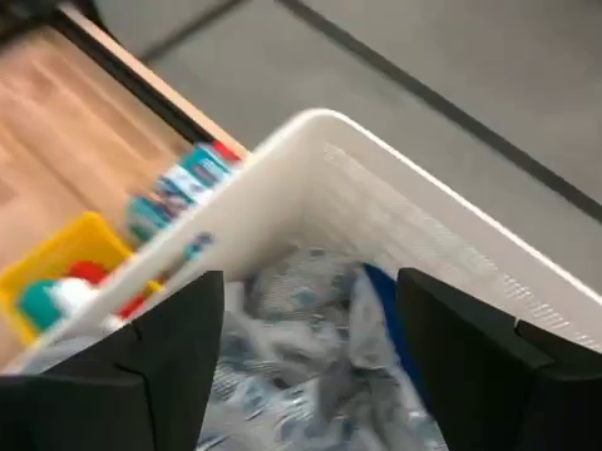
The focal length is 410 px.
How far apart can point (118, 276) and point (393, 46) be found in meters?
1.838

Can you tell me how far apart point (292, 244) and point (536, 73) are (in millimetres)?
1858

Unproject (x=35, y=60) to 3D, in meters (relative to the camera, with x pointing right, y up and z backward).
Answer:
(-0.355, 0.221, -0.525)

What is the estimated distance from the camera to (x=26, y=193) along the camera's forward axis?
44.8 cm

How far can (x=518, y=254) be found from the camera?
0.241 m

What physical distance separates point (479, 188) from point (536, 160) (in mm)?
281

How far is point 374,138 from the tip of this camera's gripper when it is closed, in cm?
16.9

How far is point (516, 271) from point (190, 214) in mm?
196

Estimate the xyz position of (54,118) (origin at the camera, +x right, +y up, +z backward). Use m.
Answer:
(-0.307, 0.133, -0.491)

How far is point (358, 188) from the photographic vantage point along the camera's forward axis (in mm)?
297

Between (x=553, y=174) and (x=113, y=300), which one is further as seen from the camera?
(x=553, y=174)

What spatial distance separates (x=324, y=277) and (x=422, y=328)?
25.9 cm

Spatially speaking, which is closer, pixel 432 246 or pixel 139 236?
pixel 432 246

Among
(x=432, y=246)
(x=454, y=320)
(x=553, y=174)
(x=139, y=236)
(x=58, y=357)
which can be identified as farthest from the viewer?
(x=553, y=174)

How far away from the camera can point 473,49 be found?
71.85 inches

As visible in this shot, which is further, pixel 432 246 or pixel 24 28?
pixel 24 28

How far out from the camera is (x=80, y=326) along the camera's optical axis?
215mm

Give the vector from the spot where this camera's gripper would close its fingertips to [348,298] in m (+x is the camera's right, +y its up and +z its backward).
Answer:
(0.035, -0.045, -0.244)

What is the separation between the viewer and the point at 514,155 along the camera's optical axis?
1.606m

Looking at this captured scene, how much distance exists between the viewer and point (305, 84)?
1.666 meters

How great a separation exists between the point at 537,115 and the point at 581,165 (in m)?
0.263

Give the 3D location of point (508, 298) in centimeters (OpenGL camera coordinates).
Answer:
(13.4, -4.8, -27.0)

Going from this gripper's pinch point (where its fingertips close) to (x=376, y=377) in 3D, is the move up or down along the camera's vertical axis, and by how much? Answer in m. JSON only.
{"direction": "down", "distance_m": 0.102}

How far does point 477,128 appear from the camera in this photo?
64.81 inches

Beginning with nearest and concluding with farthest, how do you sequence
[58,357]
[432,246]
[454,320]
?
1. [454,320]
2. [58,357]
3. [432,246]

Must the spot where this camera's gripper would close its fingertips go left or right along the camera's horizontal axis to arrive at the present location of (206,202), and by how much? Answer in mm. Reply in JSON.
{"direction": "left", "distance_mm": 60}

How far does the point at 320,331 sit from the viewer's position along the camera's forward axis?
1.109 ft
